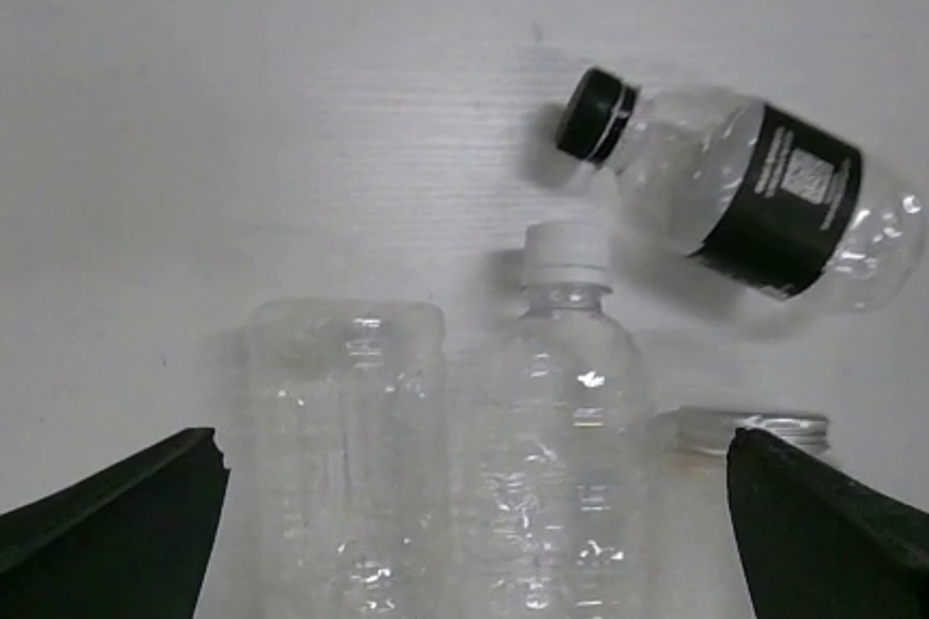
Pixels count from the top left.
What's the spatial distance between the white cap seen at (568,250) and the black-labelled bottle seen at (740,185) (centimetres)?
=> 6.2 cm.
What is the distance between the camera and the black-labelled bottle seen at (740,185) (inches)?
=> 11.1 in.
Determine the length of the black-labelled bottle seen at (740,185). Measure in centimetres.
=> 13.6 cm.
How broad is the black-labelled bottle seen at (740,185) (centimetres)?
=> 5.7 cm.
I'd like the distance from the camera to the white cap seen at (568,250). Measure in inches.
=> 11.1 in.
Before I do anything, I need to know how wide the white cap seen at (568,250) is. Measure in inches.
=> 1.1 in.
